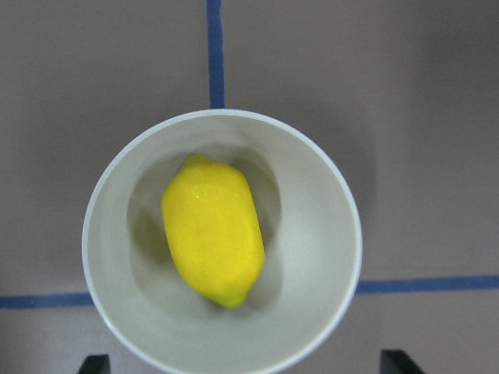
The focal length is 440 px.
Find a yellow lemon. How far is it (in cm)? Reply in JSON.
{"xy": [210, 221], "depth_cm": 27.2}
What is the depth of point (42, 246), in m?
0.334
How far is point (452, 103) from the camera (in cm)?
31.1
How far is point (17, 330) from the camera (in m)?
0.342
